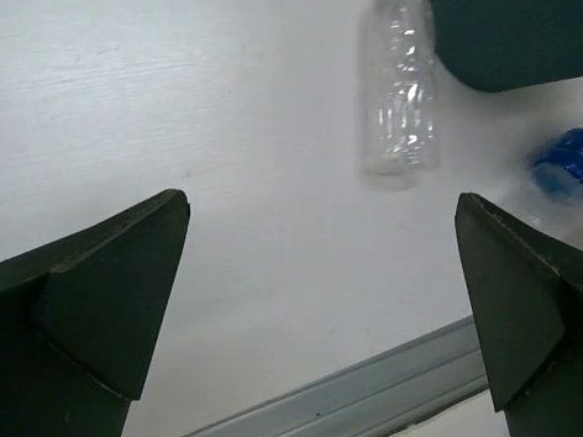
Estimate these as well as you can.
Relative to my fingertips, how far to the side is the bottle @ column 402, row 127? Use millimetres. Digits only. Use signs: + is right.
70
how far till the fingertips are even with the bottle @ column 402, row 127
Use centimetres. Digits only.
24.7
